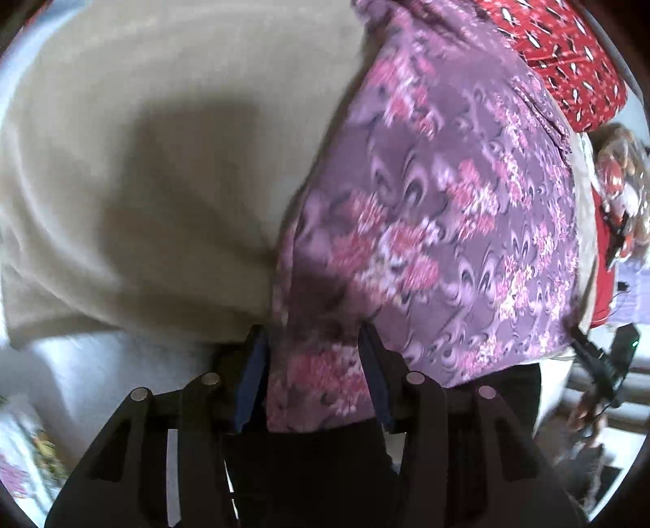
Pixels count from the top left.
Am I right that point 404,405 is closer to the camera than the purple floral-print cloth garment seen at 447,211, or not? Yes
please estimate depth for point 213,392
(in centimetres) Close to 6.9 cm.
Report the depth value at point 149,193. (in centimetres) Maybe 9.8 cm.
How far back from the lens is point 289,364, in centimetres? Its depth is about 11.9 cm.
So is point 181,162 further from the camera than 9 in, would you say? No
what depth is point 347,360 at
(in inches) Maybe 4.9 in.
